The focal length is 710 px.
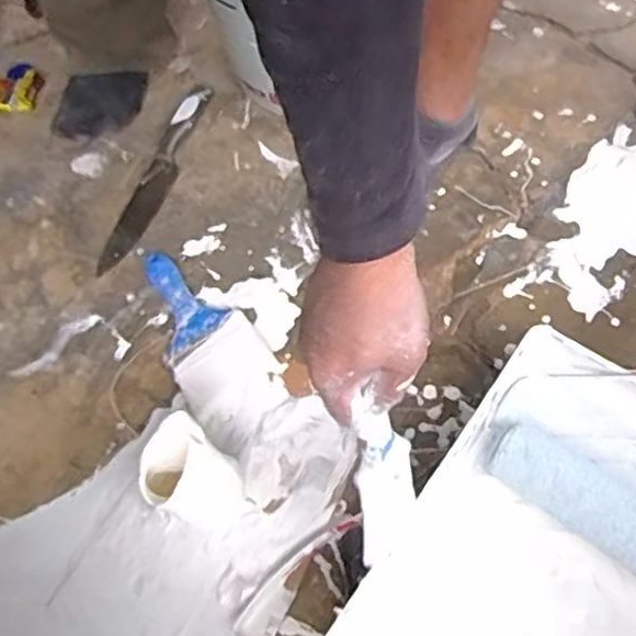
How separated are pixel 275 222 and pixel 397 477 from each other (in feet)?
1.492

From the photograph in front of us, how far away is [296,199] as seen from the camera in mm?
915

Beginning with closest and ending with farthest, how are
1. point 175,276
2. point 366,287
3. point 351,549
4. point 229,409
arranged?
point 366,287 < point 351,549 < point 229,409 < point 175,276

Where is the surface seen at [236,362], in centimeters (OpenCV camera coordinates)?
(-8.4, 4.5, 79.8)

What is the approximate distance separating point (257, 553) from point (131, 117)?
63.8 cm

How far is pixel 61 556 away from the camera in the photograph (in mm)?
729

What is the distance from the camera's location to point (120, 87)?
1.060 meters

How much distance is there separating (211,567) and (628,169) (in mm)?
662

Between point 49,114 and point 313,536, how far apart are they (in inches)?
28.71

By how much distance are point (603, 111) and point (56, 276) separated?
2.398 feet

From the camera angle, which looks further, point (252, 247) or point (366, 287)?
point (252, 247)

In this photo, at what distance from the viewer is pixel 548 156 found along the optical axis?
0.883 m

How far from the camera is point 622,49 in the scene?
3.151 feet

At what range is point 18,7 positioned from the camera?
1247 mm

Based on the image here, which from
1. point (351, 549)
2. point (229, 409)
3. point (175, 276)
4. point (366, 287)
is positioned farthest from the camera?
point (175, 276)

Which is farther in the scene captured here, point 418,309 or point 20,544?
point 20,544

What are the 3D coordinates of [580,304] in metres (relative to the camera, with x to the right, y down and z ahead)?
(0.296, -0.016, 0.772)

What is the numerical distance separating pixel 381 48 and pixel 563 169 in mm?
593

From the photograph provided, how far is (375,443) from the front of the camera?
0.503 m

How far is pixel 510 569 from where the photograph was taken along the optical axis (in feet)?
1.966

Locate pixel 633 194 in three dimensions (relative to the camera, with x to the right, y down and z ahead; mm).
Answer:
(392, -153, 833)

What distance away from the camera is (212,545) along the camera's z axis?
0.702 m

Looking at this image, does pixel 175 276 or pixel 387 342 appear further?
pixel 175 276
